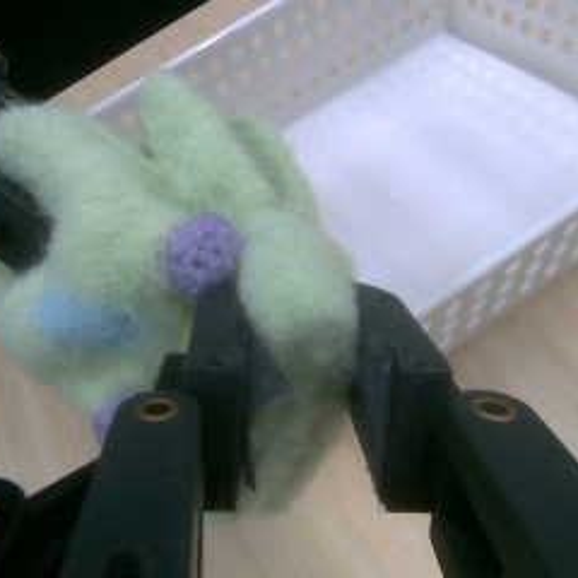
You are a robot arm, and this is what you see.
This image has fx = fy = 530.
From the camera, how far is the purple pom-pom @ (205, 239)? Reply in plain English. Looks like 0.09 metres.
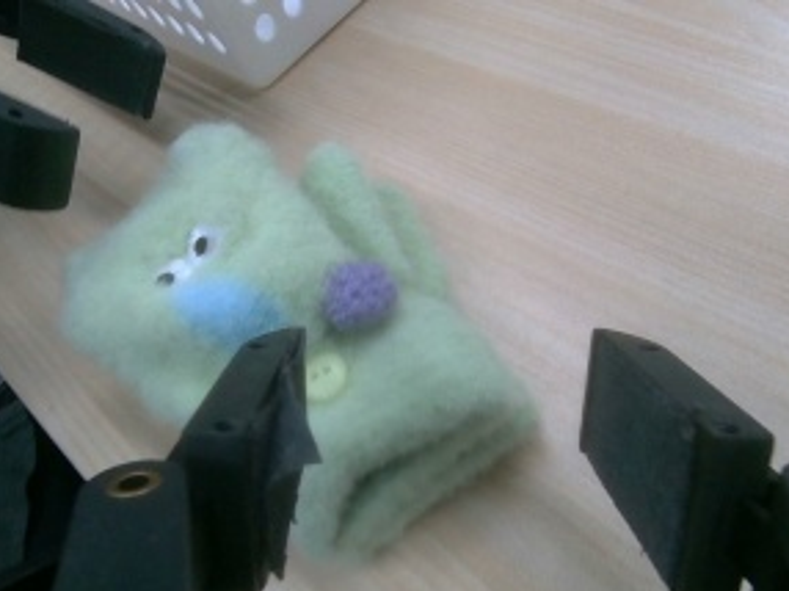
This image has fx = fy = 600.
From the camera, how far is the pale yellow button @ (324, 365)? Reply in plain English. Looks like 0.13 metres.
